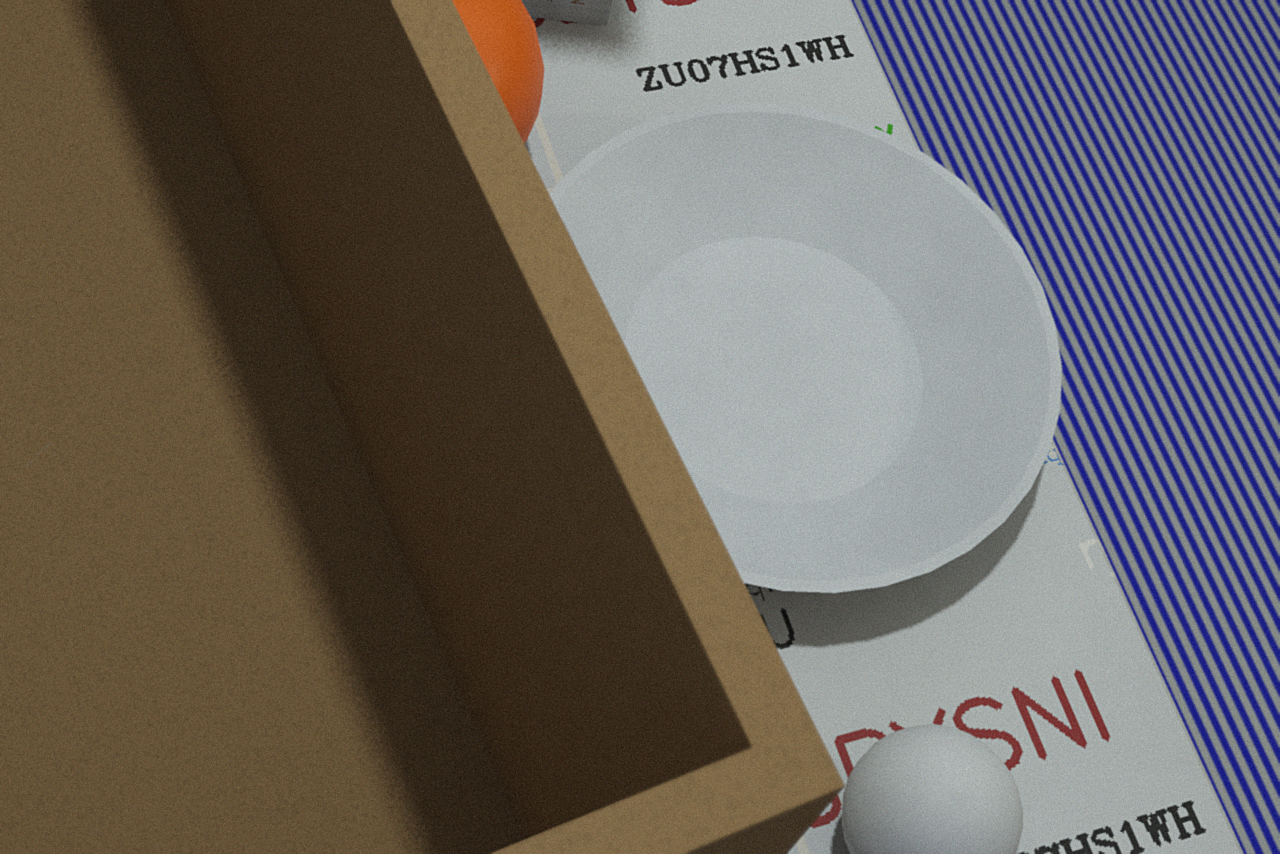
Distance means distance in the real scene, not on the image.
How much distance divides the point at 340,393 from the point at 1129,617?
203mm

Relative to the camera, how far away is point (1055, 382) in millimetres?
481

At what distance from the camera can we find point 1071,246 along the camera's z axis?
1.715 m

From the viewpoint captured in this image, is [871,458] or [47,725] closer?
[47,725]

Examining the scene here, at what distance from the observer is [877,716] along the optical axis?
455mm

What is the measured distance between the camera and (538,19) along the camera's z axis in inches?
21.11

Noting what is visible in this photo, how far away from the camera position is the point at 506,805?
42.7 centimetres

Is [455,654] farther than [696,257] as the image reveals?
No

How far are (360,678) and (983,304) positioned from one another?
18.8 cm

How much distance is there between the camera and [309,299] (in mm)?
458

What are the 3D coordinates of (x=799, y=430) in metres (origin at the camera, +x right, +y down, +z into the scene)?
(0.040, 0.001, 0.483)

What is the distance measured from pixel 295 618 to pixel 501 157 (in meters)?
0.170

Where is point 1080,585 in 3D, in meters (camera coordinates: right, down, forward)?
(0.111, 0.040, 0.480)

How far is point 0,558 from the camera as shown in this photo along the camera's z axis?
435 millimetres

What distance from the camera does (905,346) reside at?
1.641ft

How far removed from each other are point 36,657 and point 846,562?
0.186m

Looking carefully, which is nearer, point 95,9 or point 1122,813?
point 1122,813
